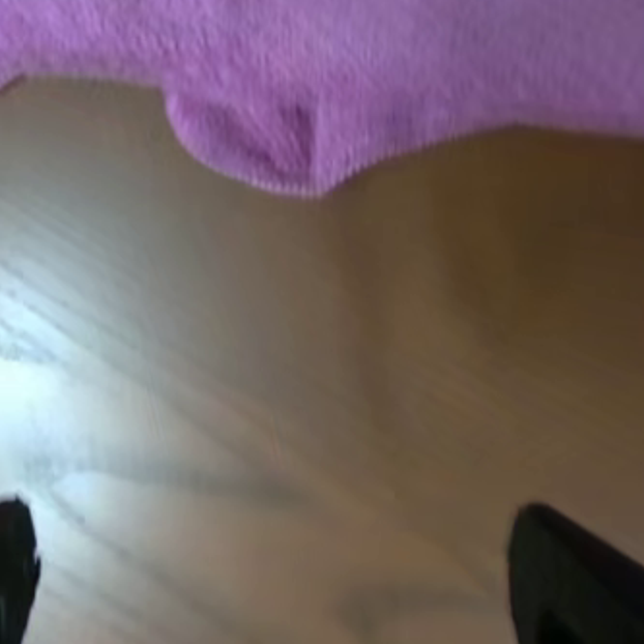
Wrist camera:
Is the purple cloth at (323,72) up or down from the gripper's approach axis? up
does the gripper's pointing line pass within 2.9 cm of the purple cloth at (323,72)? no
